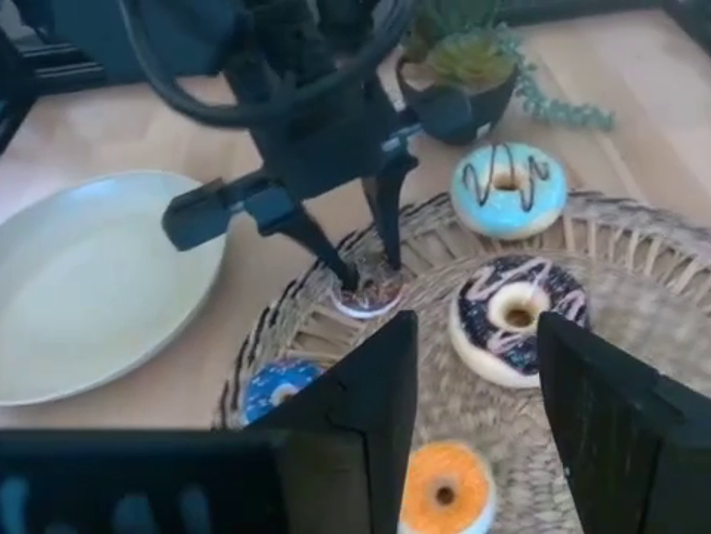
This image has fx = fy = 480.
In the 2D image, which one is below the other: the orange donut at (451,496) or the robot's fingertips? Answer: The orange donut at (451,496)
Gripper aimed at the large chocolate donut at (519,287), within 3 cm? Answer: No
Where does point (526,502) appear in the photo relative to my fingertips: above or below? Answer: Below
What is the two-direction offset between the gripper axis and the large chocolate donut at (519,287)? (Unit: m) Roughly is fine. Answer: 0.04 right and 0.05 down
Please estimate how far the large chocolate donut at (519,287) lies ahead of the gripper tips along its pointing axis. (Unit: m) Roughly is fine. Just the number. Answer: 0.16
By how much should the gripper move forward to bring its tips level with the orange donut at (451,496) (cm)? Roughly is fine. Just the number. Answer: 8
